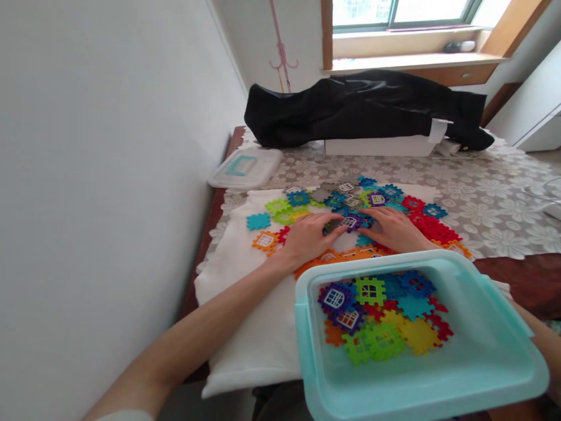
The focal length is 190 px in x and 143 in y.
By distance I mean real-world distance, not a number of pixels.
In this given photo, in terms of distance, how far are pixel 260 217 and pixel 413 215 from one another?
35.9 cm

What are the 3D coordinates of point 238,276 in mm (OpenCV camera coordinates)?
(-79, 174, 401)

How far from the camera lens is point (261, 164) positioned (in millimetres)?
631

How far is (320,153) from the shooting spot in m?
0.624

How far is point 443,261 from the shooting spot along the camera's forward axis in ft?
0.751

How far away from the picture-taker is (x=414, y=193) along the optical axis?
0.411m

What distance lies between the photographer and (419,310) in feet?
0.835

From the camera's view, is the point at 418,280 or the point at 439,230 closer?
the point at 418,280

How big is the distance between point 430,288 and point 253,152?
0.702 m

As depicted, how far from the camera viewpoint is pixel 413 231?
30.2 cm

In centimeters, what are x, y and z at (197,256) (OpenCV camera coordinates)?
(-17.3, 13.2, 45.9)

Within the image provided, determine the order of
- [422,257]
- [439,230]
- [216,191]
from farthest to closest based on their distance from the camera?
[216,191] → [439,230] → [422,257]

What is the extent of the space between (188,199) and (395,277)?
540 mm

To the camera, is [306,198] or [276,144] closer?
[306,198]

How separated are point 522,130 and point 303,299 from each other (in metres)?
2.676

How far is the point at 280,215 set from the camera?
1.490ft

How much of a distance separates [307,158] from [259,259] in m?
0.452

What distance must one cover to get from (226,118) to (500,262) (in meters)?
1.129

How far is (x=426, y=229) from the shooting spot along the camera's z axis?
0.345m

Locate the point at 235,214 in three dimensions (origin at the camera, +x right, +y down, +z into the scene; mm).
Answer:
(-103, 11, 492)

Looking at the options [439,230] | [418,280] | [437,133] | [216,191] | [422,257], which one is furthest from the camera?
[216,191]

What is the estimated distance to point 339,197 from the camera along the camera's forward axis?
17.48 inches

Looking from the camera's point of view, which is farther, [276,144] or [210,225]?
[276,144]
